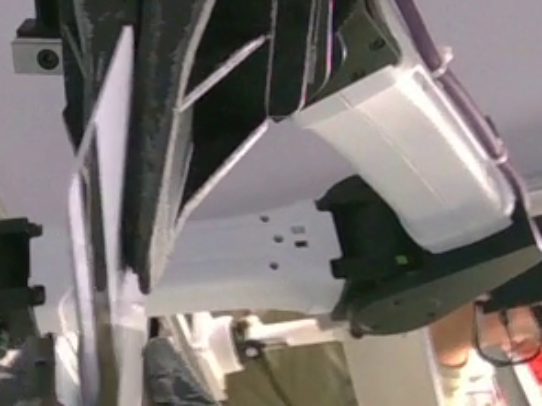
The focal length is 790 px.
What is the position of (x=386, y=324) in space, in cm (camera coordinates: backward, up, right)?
(-52.0, -7.7, 7.0)

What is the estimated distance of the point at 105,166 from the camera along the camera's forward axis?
138mm

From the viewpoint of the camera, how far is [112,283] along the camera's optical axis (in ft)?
0.45

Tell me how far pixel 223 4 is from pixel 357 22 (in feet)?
0.48

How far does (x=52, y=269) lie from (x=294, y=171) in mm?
356

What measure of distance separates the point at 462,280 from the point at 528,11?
13.09 inches

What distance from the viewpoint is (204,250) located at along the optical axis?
50.3cm

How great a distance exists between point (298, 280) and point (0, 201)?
0.46m

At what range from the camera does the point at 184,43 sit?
0.15 metres

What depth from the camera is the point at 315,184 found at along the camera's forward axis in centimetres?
80.9

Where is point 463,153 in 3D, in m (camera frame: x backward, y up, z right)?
(-0.422, 0.024, 0.092)

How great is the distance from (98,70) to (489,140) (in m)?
0.34

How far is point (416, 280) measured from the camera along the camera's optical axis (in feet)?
1.61

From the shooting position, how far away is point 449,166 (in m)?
0.42

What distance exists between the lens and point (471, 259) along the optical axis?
0.48 metres

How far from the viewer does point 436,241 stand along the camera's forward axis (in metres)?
0.48

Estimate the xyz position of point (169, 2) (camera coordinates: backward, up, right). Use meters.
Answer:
(-0.148, 0.037, -0.019)
